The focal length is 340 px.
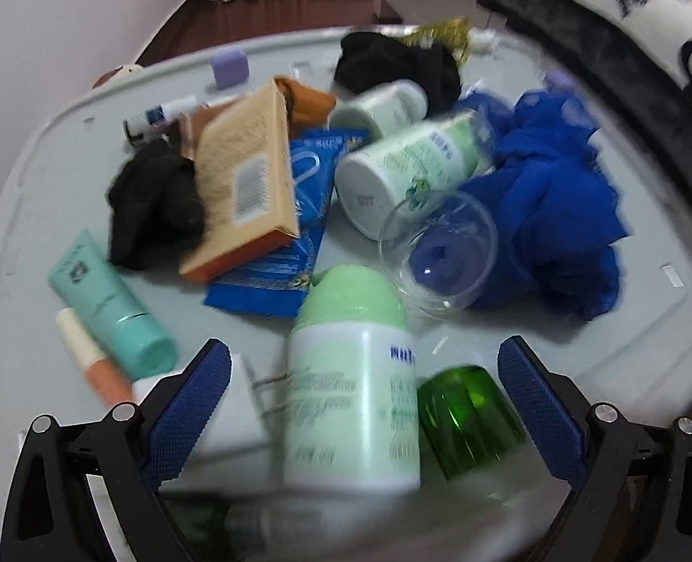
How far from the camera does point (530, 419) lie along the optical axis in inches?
3.25

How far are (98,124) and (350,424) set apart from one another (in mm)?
350

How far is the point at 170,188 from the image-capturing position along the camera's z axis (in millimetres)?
146

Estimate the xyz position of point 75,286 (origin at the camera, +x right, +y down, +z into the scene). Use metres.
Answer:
(-0.156, 0.008, 0.150)

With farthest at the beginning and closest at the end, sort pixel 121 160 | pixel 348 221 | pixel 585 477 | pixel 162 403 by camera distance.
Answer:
1. pixel 121 160
2. pixel 348 221
3. pixel 162 403
4. pixel 585 477

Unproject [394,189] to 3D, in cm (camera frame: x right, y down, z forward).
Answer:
(2.2, -4.2, 15.0)

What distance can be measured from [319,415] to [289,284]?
0.225 ft

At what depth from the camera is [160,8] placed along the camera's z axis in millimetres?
943

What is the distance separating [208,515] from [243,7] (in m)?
2.04

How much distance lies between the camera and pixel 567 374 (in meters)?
0.15

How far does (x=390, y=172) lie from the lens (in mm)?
151

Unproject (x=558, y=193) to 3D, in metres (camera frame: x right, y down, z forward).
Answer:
(0.093, -0.037, 0.124)

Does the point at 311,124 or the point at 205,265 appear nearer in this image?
the point at 205,265

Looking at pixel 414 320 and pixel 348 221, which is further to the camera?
pixel 348 221

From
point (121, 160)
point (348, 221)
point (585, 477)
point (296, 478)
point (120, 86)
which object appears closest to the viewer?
point (585, 477)

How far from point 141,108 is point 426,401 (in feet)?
1.11

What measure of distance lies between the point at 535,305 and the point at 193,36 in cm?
173.2

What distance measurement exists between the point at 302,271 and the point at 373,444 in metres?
0.09

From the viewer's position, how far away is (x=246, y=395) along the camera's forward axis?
0.12 meters

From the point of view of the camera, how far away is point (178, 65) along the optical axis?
0.28m

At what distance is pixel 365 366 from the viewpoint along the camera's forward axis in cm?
11.1

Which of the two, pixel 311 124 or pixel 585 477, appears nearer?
pixel 585 477

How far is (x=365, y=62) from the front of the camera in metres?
0.23
